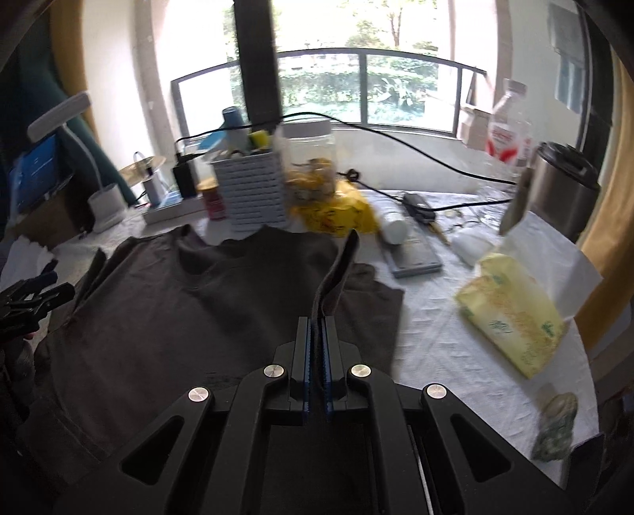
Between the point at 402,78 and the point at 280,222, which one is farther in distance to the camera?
the point at 402,78

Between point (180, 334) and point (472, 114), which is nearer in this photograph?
point (180, 334)

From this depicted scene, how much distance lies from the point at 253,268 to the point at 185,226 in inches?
6.66

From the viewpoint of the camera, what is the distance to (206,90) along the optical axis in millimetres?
1468

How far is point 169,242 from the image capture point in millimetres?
337

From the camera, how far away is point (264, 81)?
1.081 feet

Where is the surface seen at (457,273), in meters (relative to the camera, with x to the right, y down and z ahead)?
(0.162, 0.017, 0.242)

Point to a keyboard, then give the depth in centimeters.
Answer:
(415,249), 27.0 centimeters

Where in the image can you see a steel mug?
(562, 190)

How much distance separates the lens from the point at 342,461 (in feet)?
0.399

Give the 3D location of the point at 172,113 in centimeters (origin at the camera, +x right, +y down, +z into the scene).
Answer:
(-116.4, -121.0, 151.4)

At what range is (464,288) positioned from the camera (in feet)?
0.642

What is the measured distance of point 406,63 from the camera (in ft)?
4.063

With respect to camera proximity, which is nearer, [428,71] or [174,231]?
[174,231]

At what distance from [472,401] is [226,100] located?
2.120m

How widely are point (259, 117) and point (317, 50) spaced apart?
4.880 feet

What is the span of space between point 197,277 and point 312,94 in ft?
5.725

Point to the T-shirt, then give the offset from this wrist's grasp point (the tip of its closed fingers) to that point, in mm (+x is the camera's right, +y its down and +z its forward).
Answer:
[190, 300], offset (-141, 11, 122)

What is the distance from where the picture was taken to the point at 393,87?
1.392 m

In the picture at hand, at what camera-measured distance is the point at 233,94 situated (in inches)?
59.67

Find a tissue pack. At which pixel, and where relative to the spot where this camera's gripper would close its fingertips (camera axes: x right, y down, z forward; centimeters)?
(511, 313), offset (17.5, 1.2, 3.2)
